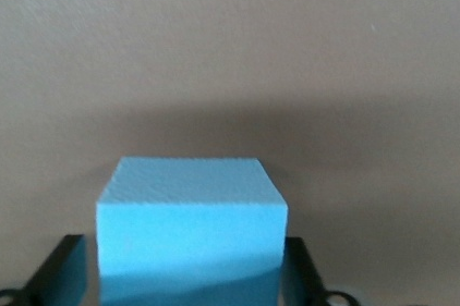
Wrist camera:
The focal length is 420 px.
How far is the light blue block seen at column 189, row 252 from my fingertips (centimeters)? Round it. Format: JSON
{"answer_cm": 3}
